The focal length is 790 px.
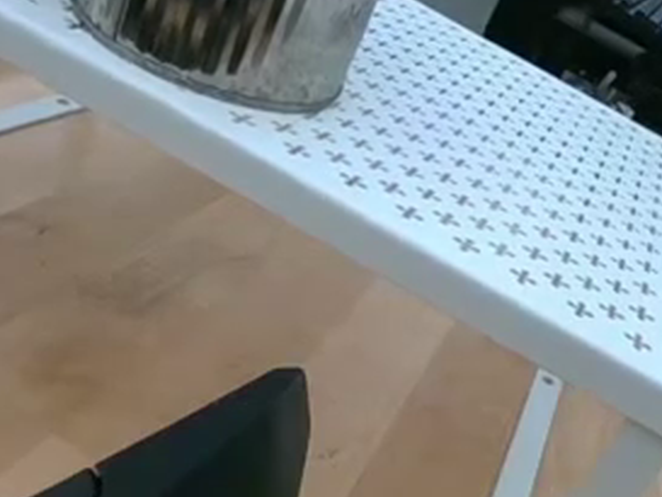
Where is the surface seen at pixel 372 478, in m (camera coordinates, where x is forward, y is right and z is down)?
(0.314, 0.017, 0.091)

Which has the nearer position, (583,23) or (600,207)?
(600,207)

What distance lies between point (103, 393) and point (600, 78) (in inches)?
34.50

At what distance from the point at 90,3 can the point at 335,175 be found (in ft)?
0.251

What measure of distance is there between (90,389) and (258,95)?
150mm

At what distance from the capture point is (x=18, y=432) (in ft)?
0.934

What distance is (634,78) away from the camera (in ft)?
2.273

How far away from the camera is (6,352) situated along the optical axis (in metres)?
0.312

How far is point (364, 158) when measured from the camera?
0.703ft

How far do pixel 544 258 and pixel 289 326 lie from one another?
191mm

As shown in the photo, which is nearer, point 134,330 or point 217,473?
point 217,473

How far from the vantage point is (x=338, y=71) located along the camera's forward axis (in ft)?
0.744

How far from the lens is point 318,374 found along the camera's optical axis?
0.355 metres

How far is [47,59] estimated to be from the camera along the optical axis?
0.681ft

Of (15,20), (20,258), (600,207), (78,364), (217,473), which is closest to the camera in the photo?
(217,473)

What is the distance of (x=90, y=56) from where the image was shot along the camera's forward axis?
8.06 inches

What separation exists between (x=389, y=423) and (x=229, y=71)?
18.9cm

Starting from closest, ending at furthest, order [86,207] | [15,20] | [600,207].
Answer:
[15,20] < [600,207] < [86,207]

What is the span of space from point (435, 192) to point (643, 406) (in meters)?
0.078

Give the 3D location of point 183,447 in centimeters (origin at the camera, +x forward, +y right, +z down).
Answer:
(8.4, -1.4, 2.0)

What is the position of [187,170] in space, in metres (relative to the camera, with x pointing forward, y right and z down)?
(0.462, -0.076, -0.043)

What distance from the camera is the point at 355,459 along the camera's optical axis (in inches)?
12.59

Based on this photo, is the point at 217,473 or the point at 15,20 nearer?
the point at 217,473
